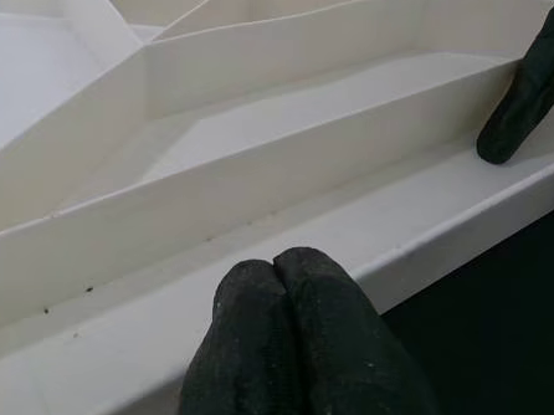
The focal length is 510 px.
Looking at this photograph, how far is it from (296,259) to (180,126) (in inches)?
6.38

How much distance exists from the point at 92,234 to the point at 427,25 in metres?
0.25

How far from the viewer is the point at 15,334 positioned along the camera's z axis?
5.85 inches

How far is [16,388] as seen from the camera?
0.14 meters

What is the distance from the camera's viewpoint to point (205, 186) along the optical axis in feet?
0.55

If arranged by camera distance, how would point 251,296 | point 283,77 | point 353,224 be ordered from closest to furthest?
point 251,296, point 353,224, point 283,77

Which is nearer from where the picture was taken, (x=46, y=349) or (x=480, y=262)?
(x=46, y=349)

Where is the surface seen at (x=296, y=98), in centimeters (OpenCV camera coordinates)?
(1.0, -5.6, 26.4)

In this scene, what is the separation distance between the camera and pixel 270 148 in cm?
18.0

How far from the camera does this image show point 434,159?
241 millimetres

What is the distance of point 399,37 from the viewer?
1.004 ft

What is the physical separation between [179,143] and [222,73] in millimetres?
45

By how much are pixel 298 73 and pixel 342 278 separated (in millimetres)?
216

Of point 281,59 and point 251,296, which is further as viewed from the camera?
point 281,59

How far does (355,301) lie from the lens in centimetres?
7.3

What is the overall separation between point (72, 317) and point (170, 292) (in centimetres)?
3.2

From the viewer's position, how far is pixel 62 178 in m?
0.19

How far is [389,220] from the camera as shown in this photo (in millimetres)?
208

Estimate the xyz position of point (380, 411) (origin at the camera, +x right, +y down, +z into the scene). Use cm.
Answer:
(1.2, 2.3, 5.8)

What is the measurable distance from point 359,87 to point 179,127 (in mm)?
104

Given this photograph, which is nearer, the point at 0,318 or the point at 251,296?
the point at 251,296

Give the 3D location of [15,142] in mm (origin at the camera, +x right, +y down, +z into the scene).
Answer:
(-86, -22, 161)

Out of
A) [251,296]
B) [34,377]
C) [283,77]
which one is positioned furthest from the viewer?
[283,77]
